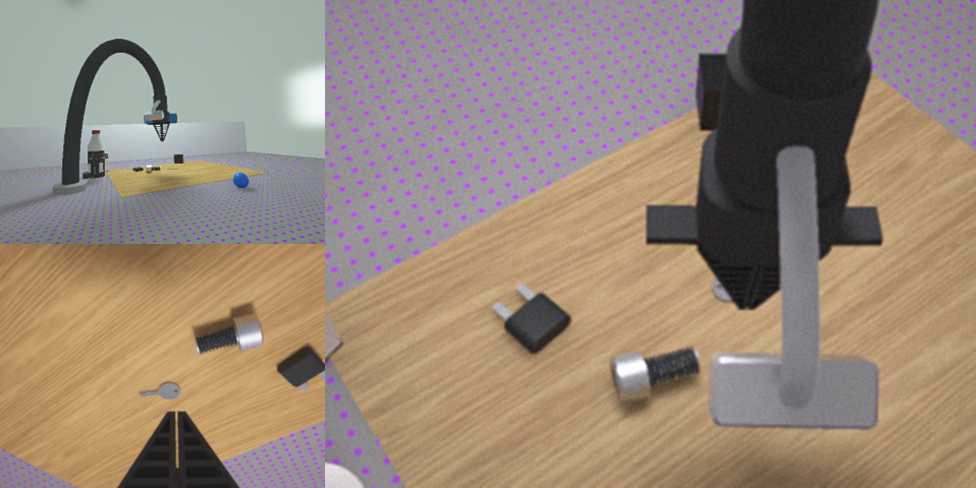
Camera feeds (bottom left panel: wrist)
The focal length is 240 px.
Operator: Along the camera's depth axis, how much farther is the spot at pixel (238, 460) than the key at pixel (164, 391)?
Robot: 3.3 in
Operator: Looking at this photo, what's the depth of the bolt at pixel (238, 334)?
Robot: 7.8 in
Operator: Camera-to-plug at pixel (302, 367) range?
Robot: 9.1 in
Operator: Which is further into the scene, the spot at pixel (252, 393) or the spot at pixel (185, 259)?
Robot: the spot at pixel (252, 393)
Operator: Estimate depth: the spot at pixel (259, 419).
Robot: 11.7 in
Operator: Please tell me the depth of the spot at pixel (211, 338) as seen from the camera.
Robot: 8.3 in
Operator: I'd like the distance from the camera to the spot at pixel (240, 299).
Robot: 8.2 in
Operator: how far away is the spot at pixel (132, 248) from the camera in this shot
Robot: 7.4 in
